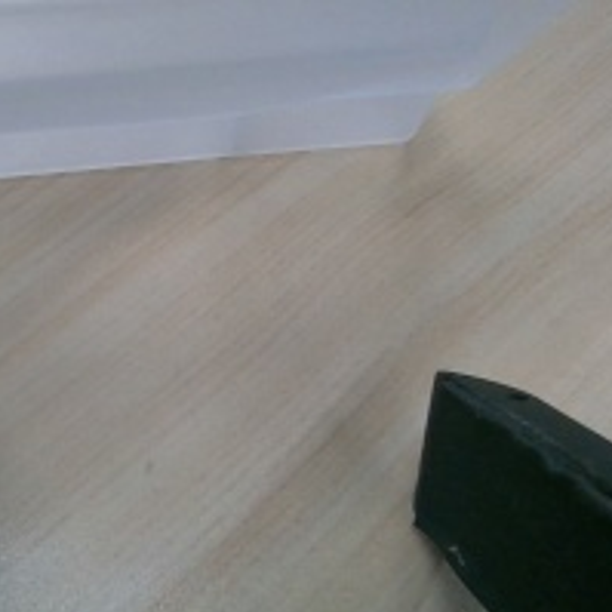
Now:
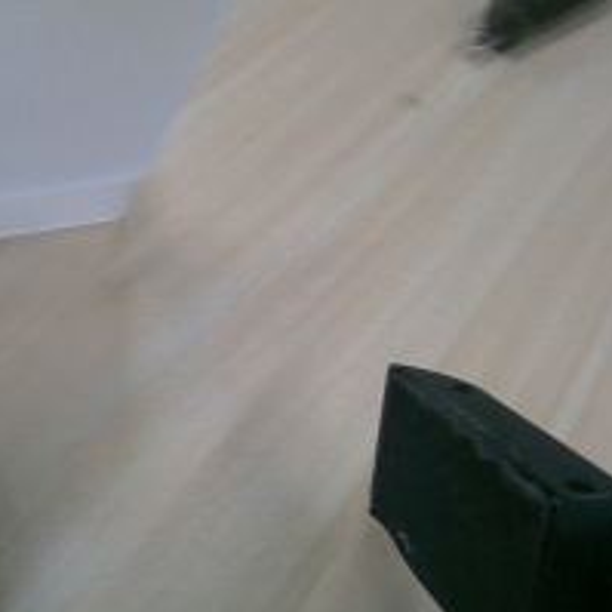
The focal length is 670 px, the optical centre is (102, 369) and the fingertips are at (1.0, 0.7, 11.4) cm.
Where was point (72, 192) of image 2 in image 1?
[378, 105]
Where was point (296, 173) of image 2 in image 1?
[588, 109]
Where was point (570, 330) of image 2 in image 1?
out of view
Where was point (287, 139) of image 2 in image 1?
[574, 76]
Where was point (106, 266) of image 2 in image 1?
[397, 187]
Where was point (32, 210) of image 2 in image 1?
[331, 123]
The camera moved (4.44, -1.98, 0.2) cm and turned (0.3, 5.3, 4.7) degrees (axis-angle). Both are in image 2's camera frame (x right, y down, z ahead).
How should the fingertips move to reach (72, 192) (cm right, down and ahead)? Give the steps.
Same point in image 1: (378, 105)
Lens distortion: small
Corrected for the turn = (378, 105) rotated by (-0.3, -5.3, -4.7) degrees = (286, 99)
Parallax in x = 286 − 72 = 214 px
Pixels from centre = 286 − 102 = 184 px
Depth = (focal length × move right − pixels from centre × move ahead) / parallax = (670 × 4.44 − 184 × 0.2) / 214 = (2974.8 − 36.8) / 214 = 2938 / 214 = 13.7 cm
Right of the camera = (x − centre x) × depth / focal length = (72 − 102) × 13.7 / 670 = -0.6 cm
Down from the camera = (y − centre y) × depth / focal length = (192 − 369) × 13.7 / 670 = -3.6 cm
From the fingertips = (right, down, depth) − fingertips = (-0.6, -3.6, 13.7) − (1.0, 0.7, 11.4) = (-1.6, -4.3, 2.3) cm
Between the fingers? no
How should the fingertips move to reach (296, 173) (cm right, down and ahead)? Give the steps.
Same point in image 1: (588, 109)
Lens distortion: small
Corrected for the turn = (588, 109) rotated by (-0.3, -5.3, -4.7) degrees = (477, 94)
Parallax in x = 477 − 296 = 181 px
Pixels from centre = 477 − 102 = 375 px
Depth = (focal length × move right − pixels from centre × move ahead) / parallax = (670 × 4.44 − 375 × 0.2) / 181 = (2974.8 − 75) / 181 = 2899.8 / 181 = 16.0 cm
Right of the camera = (x − centre x) × depth / focal length = (296 − 102) × 16.0 / 670 = 4.6 cm
Down from the camera = (y − centre y) × depth / focal length = (173 − 369) × 16.0 / 670 = -4.7 cm
From the fingertips = (right, down, depth) − fingertips = (4.6, -4.7, 16.0) − (1.0, 0.7, 11.4) = (3.6, -5.4, 4.6) cm
Between the fingers? no
